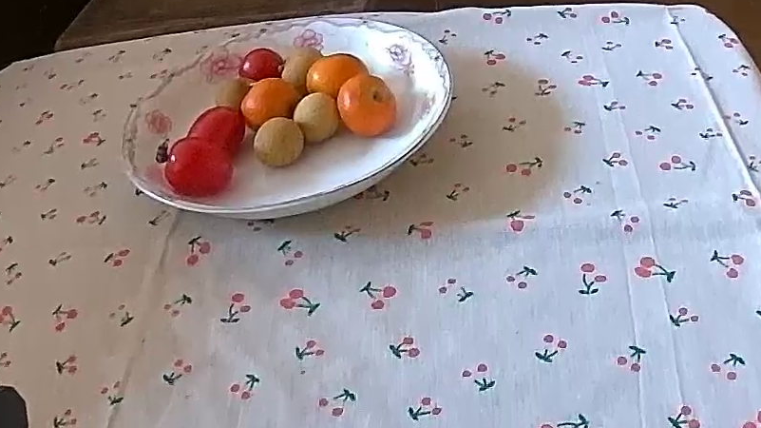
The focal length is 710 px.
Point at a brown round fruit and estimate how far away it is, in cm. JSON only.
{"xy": [279, 141], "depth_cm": 36.9}
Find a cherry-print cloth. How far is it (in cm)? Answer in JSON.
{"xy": [606, 274], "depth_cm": 30.8}
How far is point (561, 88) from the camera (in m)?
0.403
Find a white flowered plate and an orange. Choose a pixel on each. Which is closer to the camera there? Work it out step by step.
White flowered plate: at (401, 68), depth: about 41.0 cm
Orange: at (364, 102), depth: about 37.1 cm
Comparison: 37.1 < 41.0
Closer: orange
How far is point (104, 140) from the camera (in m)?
0.443
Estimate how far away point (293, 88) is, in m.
0.391
